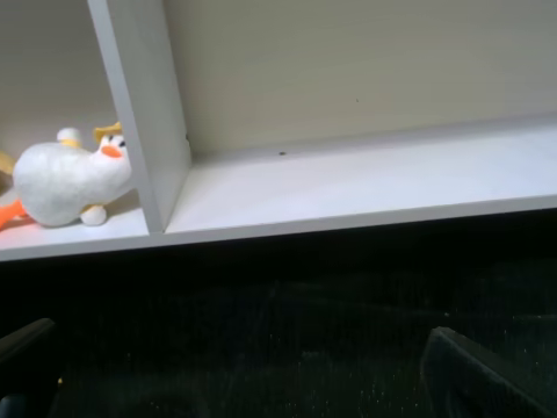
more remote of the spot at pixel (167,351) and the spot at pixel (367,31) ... the spot at pixel (367,31)
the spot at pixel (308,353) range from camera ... 30.2 cm
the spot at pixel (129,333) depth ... 33.4 cm
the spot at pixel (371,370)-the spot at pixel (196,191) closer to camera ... the spot at pixel (371,370)
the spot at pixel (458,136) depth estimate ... 45.0 cm
